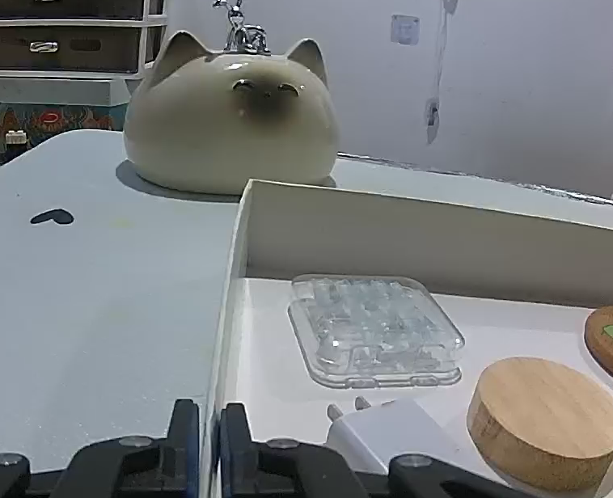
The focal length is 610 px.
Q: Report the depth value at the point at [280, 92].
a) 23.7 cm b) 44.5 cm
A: b) 44.5 cm
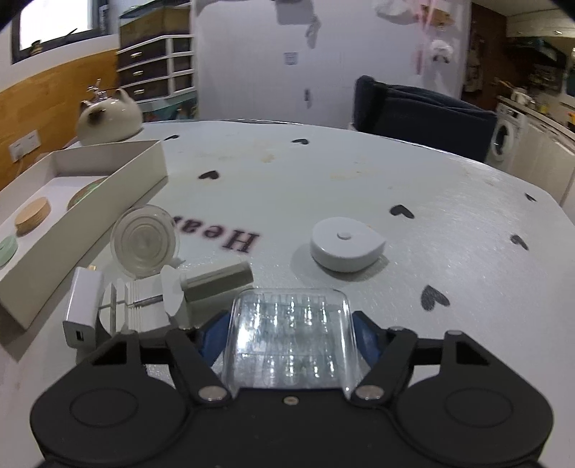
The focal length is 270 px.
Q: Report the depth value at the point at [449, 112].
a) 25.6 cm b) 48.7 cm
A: b) 48.7 cm
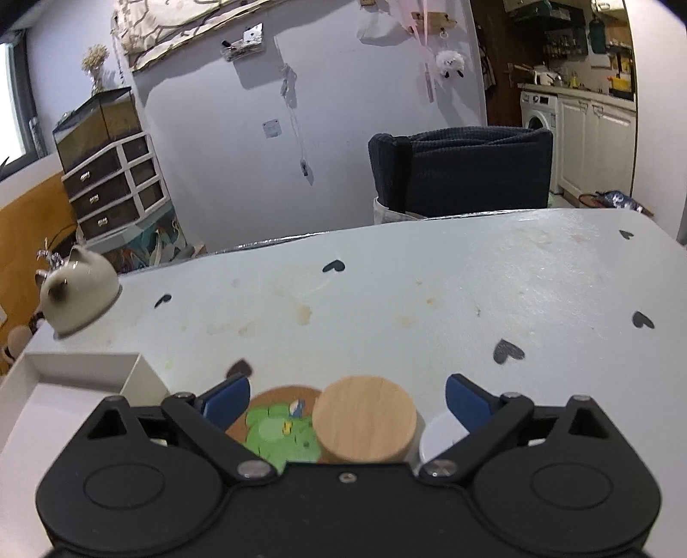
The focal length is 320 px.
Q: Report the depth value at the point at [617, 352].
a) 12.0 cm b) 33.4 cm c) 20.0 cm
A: c) 20.0 cm
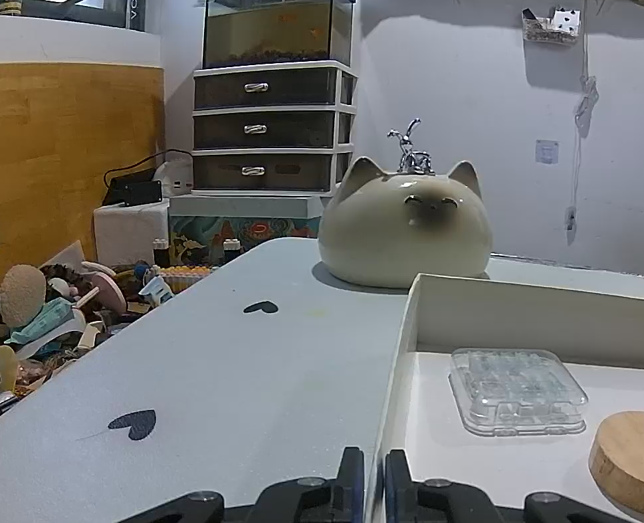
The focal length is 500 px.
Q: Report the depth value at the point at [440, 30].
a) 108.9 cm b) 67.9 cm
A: a) 108.9 cm
